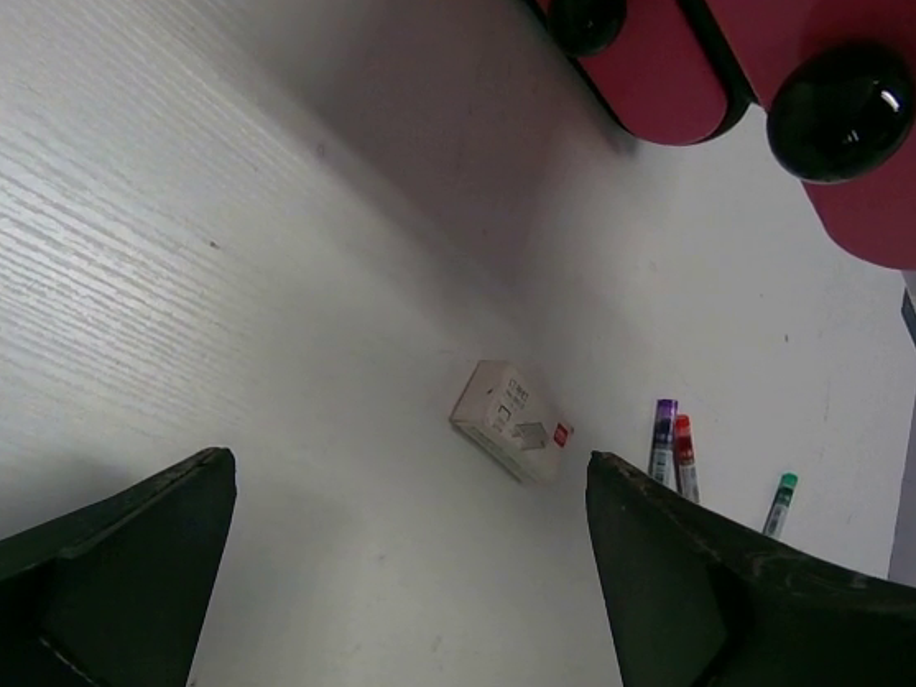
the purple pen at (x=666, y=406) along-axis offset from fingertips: 14.2 cm.
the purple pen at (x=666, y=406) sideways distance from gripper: 13.7 cm right.
